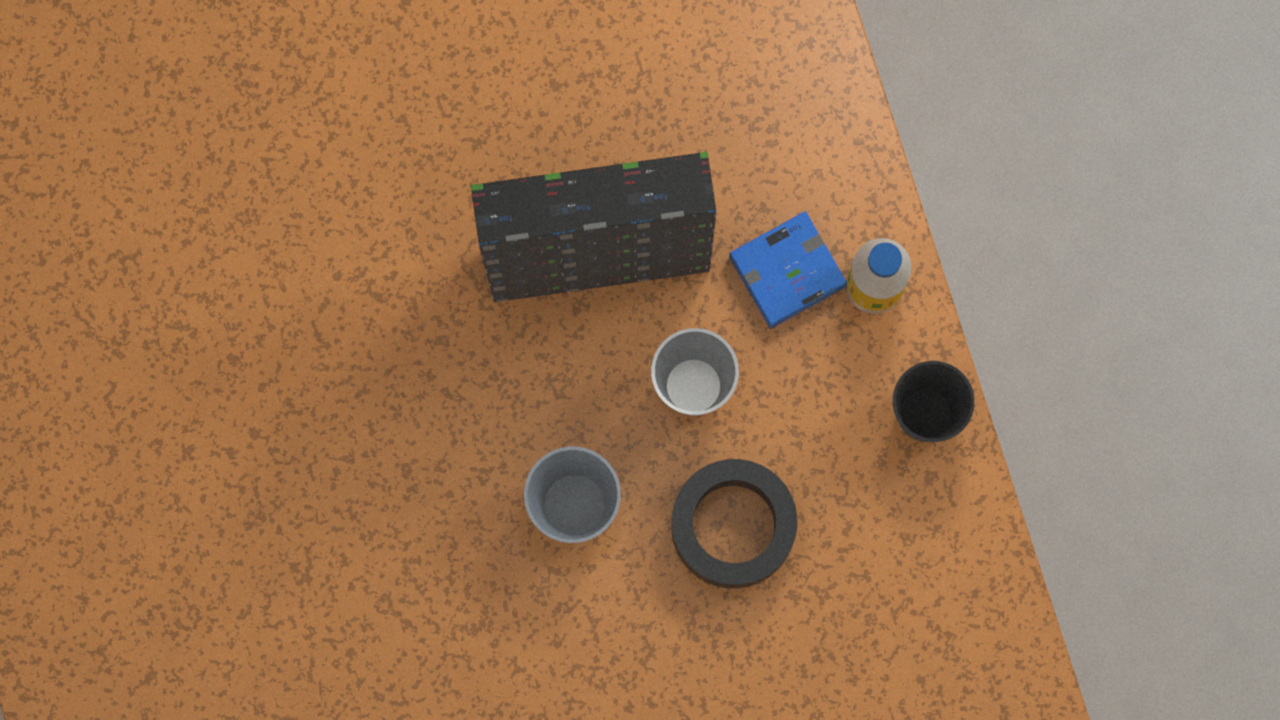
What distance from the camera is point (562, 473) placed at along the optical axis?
300.8 centimetres

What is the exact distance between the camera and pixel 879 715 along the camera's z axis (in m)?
2.99

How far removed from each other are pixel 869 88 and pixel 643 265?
29.5 centimetres

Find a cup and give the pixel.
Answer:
(695, 371)

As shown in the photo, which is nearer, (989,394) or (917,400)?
(917,400)

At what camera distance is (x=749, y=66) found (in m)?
3.08

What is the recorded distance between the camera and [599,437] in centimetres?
303.1

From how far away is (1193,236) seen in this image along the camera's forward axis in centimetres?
378.1

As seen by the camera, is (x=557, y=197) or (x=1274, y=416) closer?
(x=557, y=197)

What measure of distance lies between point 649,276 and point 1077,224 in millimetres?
905

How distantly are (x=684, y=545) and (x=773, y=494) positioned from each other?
9.4cm

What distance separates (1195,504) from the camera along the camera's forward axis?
373.3 cm

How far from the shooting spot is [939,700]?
2.99 metres

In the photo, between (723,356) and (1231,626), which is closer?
(723,356)

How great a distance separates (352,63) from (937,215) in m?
0.94

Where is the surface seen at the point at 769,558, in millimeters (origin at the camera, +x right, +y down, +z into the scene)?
(118, 180, 2965)

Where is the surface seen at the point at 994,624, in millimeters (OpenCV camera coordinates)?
(326, 244, 3004)

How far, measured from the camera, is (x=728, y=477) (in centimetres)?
297.7
